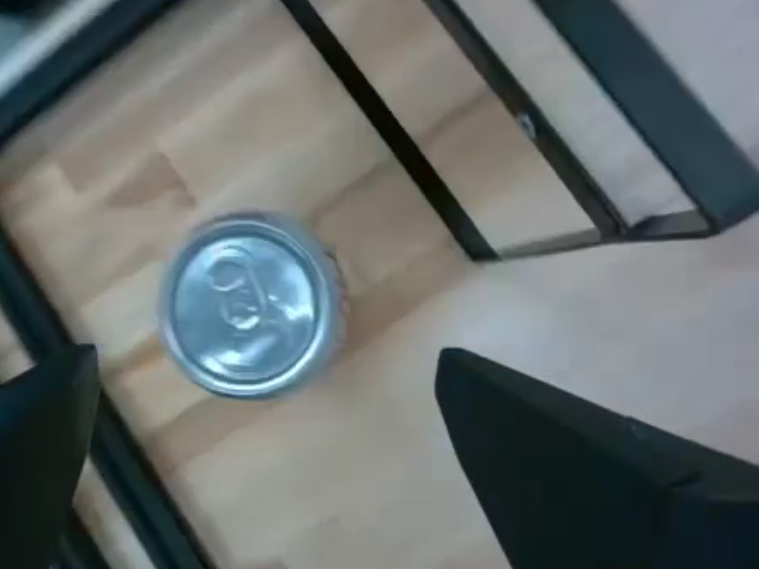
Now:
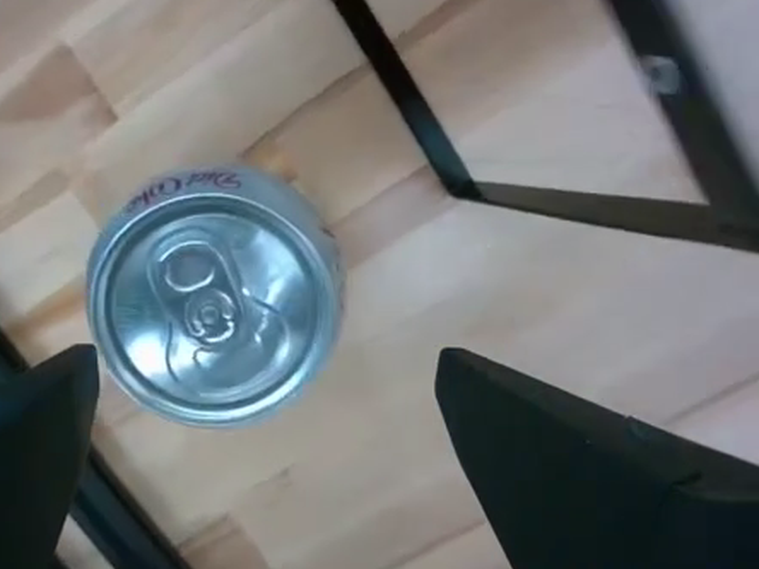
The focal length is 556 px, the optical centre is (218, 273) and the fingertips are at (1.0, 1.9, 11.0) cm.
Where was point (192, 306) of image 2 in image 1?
[227, 302]
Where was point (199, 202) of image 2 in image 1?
[236, 228]
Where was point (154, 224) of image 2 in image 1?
[204, 245]
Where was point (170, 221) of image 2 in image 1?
[215, 242]
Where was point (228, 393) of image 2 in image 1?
[254, 372]
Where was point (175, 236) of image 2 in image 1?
[217, 252]
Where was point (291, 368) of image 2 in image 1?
[300, 353]
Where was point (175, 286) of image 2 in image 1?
[215, 286]
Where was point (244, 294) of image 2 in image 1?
[265, 295]
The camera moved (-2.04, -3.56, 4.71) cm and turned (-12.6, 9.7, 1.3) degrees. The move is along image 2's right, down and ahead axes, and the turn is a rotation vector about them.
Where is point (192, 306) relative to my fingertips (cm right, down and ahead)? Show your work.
Match in image 1: (227, 302)
Lens distortion: small
With the camera's turn undone = (227, 302) rotated by (12.6, -9.7, -1.3) degrees = (131, 179)
Disparity in y = 179 - 306 = -127 px
Pixels from centre = 179 - 273 = -94 px
Depth = (focal length * move down - pixels from centre * move ahead) / disparity = (556 * (-3.56) - (-94) * 4.71) / (-127) = (-1979.36 - (-442.74)) / (-127) = -1536.62 / (-127) = 12.1 cm
Right of the camera = (x - centre x) * depth / focal length = (192 - 218) * 12.1 / 556 = -0.6 cm
Down from the camera = (y - centre y) * depth / focal length = (306 - 273) * 12.1 / 556 = 0.7 cm
From the fingertips = (right, down, depth) - fingertips = (-0.6, 0.7, 12.1) - (1.0, 1.9, 11.0) = (-1.6, -1.2, 1.1) cm
Between the fingers? maybe
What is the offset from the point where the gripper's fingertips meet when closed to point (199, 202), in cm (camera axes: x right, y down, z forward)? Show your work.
Match in image 1: (236, 228)
Lens distortion: small
With the camera's turn undone = (236, 228) rotated by (12.6, -9.7, -1.3) degrees = (137, 100)
Disparity in y = 100 - 202 = -102 px
Pixels from centre = 100 - 273 = -173 px
Depth = (focal length * move down - pixels from centre * move ahead) / disparity = (556 * (-3.56) - (-173) * 4.71) / (-102) = (-1979.36 - (-814.83)) / (-102) = -1164.53 / (-102) = 11.4 cm
Right of the camera = (x - centre x) * depth / focal length = (199 - 218) * 11.4 / 556 = -0.4 cm
Down from the camera = (y - centre y) * depth / focal length = (202 - 273) * 11.4 / 556 = -1.5 cm
From the fingertips = (right, down, depth) - fingertips = (-0.4, -1.5, 11.4) - (1.0, 1.9, 11.0) = (-1.4, -3.4, 0.4) cm
Between the fingers? no
